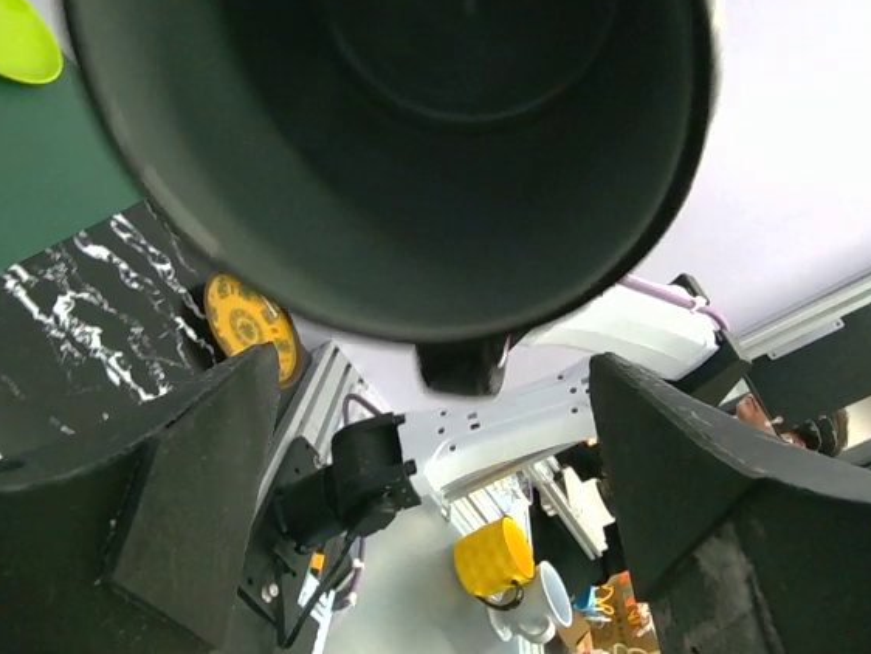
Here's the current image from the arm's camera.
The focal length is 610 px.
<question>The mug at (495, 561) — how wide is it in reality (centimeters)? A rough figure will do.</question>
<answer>approximately 10 centimeters</answer>
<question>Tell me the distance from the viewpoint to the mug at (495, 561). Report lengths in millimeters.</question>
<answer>approximately 800 millimeters</answer>
